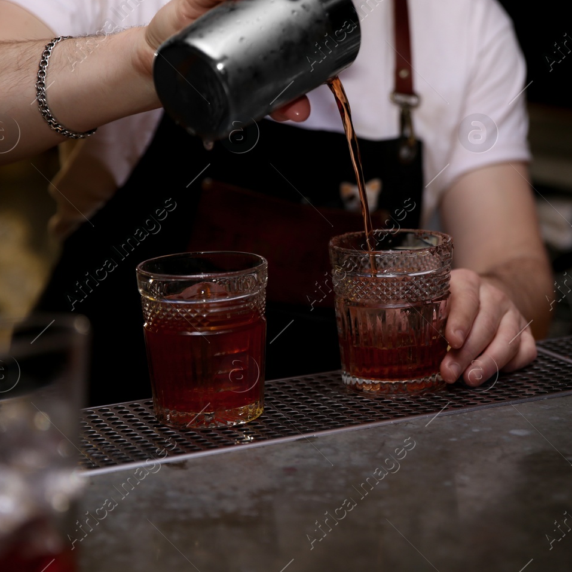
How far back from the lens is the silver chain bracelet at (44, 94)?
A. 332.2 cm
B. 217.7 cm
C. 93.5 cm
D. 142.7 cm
C. 93.5 cm

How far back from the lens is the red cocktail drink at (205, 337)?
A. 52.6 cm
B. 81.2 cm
B. 81.2 cm

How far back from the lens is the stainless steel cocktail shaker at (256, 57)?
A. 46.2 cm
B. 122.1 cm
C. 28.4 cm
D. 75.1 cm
D. 75.1 cm

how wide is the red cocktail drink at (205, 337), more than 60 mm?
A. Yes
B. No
A. Yes

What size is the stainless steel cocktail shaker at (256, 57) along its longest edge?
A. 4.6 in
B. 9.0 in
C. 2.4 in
A. 4.6 in

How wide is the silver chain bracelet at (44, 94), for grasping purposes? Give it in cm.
0.7 cm

